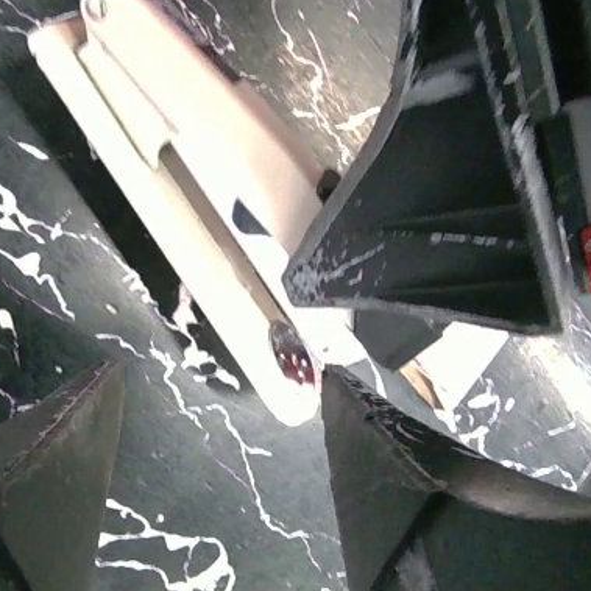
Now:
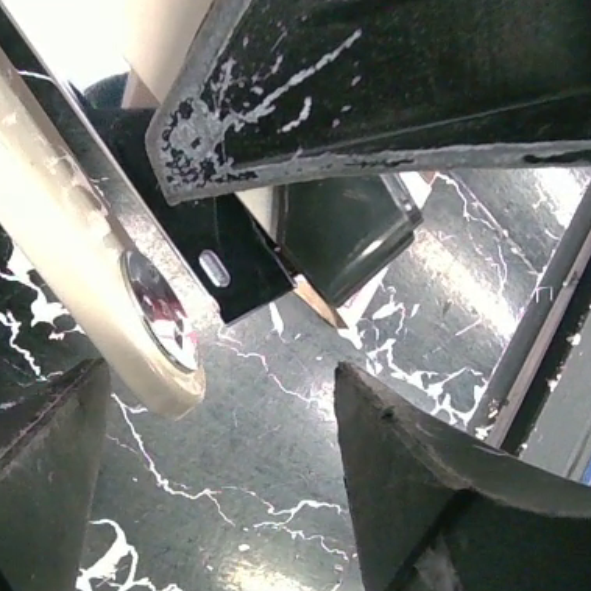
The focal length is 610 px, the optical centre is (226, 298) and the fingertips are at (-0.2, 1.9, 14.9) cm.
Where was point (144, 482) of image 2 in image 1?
[250, 514]
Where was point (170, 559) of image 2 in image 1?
[261, 587]
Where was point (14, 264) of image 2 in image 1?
[178, 316]
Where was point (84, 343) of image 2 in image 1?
[221, 387]
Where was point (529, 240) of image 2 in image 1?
out of view
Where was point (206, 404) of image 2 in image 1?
[310, 456]
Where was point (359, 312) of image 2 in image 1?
[457, 399]
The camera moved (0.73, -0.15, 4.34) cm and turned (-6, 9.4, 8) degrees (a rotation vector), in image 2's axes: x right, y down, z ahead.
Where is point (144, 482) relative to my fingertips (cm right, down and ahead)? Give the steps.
In image 1: (250, 514)
Lens distortion: small
Without the rotation = (250, 514) rotated by (6, -9.4, -8) degrees = (175, 447)
Parallax in y = 447 - 482 = -35 px
Pixels from centre = 447 - 298 = 149 px
Depth = (focal length * move down - pixels from centre * move ahead) / parallax = (610 * (-0.15) - 149 * 4.34) / (-35) = (-91.5 - 646.66) / (-35) = -738.16 / (-35) = 21.1 cm
Right of the camera = (x - centre x) * depth / focal length = (144 - 226) * 21.1 / 610 = -2.8 cm
Down from the camera = (y - centre y) * depth / focal length = (482 - 298) * 21.1 / 610 = 6.4 cm
Offset = (right, down, depth) - fingertips = (-2.8, 6.4, 21.1) - (-0.2, 1.9, 14.9) = (-2.6, 4.5, 6.2) cm
Between the fingers? no
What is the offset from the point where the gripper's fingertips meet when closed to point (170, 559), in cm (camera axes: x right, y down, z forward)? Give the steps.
In image 1: (261, 587)
Lens distortion: small
Without the rotation = (261, 587) rotated by (6, -9.4, -8) degrees = (195, 512)
Parallax in y = 512 - 559 = -47 px
Pixels from centre = 512 - 298 = 214 px
Depth = (focal length * move down - pixels from centre * move ahead) / parallax = (610 * (-0.15) - 214 * 4.34) / (-47) = (-91.5 - 928.76) / (-47) = -1020.26 / (-47) = 21.7 cm
Right of the camera = (x - centre x) * depth / focal length = (170 - 226) * 21.7 / 610 = -2.0 cm
Down from the camera = (y - centre y) * depth / focal length = (559 - 298) * 21.7 / 610 = 9.3 cm
Offset = (right, down, depth) - fingertips = (-2.0, 9.3, 21.7) - (-0.2, 1.9, 14.9) = (-1.8, 7.4, 6.8) cm
Between the fingers? no
